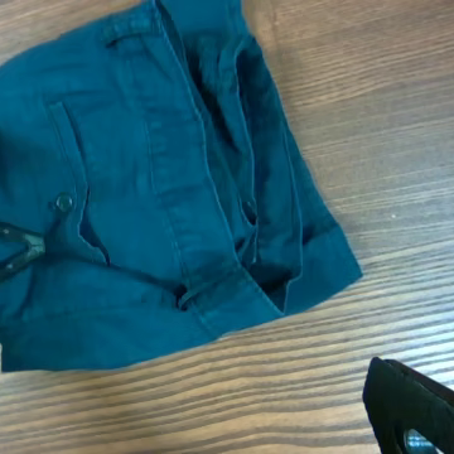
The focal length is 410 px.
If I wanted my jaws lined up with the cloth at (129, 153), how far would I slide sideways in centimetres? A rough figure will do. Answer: left by 4 centimeters
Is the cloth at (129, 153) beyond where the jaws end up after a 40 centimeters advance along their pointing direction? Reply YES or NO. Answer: NO
